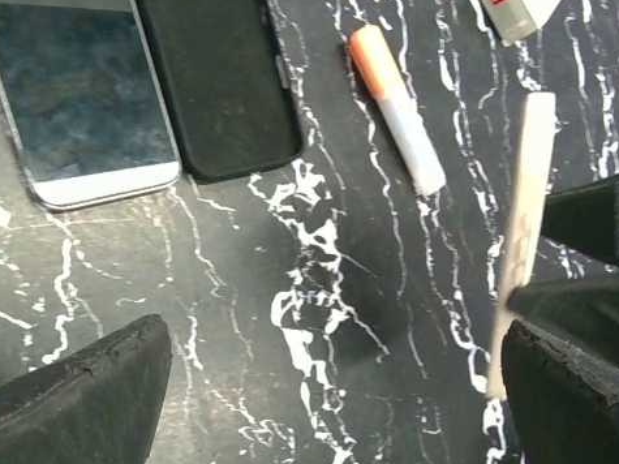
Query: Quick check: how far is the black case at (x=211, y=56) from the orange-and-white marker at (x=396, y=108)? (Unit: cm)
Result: 12.6 cm
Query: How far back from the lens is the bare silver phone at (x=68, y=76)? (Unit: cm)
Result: 27.3 cm
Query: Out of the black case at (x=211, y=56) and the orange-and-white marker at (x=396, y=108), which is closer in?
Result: The black case
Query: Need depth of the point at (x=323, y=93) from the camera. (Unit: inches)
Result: 14.2 in
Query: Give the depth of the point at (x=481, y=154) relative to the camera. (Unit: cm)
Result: 44.0 cm
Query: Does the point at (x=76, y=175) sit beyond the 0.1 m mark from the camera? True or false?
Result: True
